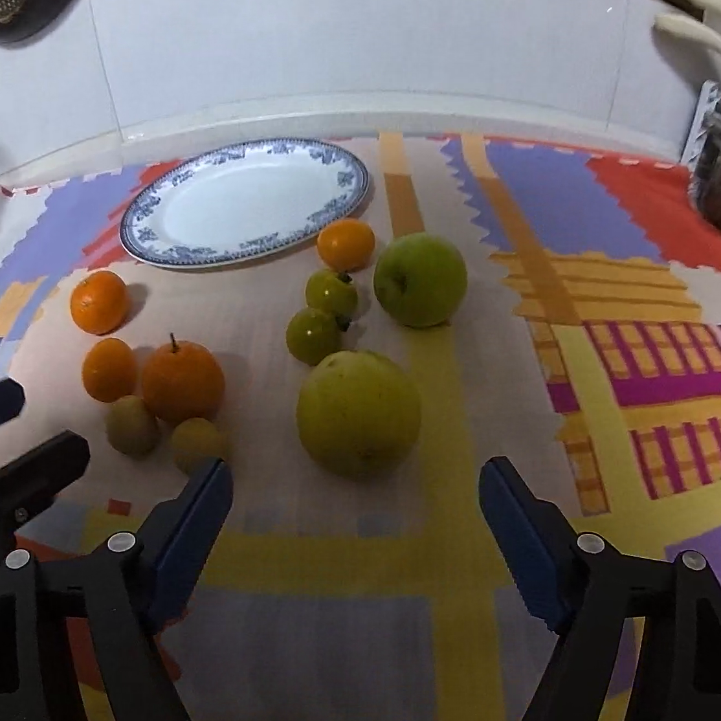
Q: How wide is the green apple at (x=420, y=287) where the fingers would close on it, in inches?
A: 1.9 inches
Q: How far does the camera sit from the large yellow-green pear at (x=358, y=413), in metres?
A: 0.138 metres
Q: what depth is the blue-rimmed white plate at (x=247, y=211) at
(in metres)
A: 0.305 metres
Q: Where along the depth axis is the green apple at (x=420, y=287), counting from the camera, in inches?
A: 7.5 inches
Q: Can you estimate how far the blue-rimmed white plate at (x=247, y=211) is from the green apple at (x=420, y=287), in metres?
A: 0.185 metres
